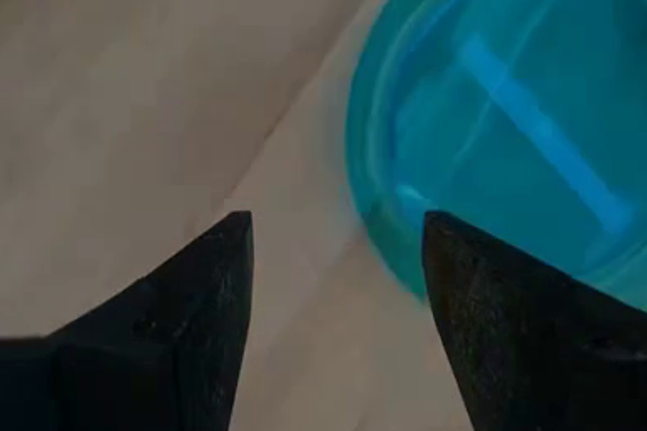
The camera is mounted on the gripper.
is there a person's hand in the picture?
no, there isn't
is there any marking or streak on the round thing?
it has a lighter blue straight streak running diagonally across it, which looks like a reflection.
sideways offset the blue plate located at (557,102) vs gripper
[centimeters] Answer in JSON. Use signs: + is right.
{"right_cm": 9.0}
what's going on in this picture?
a dark two-fingered gripper is over a pale brownish surface with a round, shiny blue-green object partly in view at the upper right.
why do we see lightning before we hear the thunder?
light travels much faster than sound, so the flash reaches us first.
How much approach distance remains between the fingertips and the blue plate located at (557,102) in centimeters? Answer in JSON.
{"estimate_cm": 10.4}
